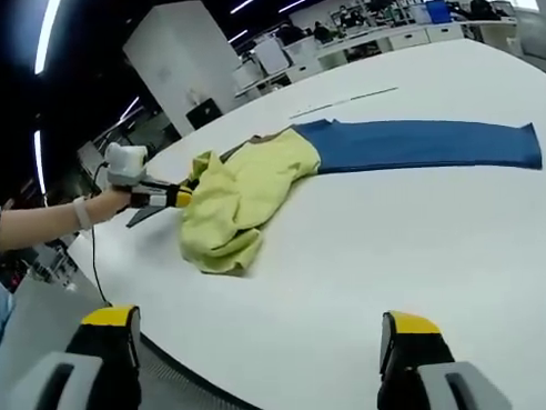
farther of the point at (x=275, y=372) and the blue template strip at (x=422, y=146):
blue template strip at (x=422, y=146)
how much farther the point at (x=196, y=55) is than the point at (x=97, y=236) (cm):
163.0
the point at (x=162, y=326) compared to the point at (x=160, y=167), nearer:
point at (x=162, y=326)
camera-to-point at (x=269, y=115) distance (cm):
73.8
